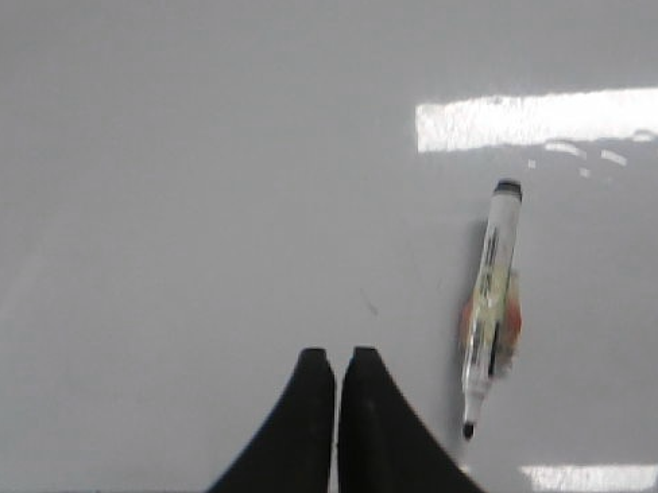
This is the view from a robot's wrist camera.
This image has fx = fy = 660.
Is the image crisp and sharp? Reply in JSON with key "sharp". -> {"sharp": false}
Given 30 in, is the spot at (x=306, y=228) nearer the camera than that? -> yes
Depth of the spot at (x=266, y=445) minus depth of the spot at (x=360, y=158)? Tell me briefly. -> Looks like -12 in.
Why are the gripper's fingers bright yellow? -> They aren't yellow; the gripper's fingers are black.
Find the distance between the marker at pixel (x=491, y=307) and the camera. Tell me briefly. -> Looks like 13 in.
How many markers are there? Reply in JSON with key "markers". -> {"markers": 1}
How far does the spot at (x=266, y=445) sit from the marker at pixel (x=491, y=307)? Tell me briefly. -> Roughly 11 in in a straight line.
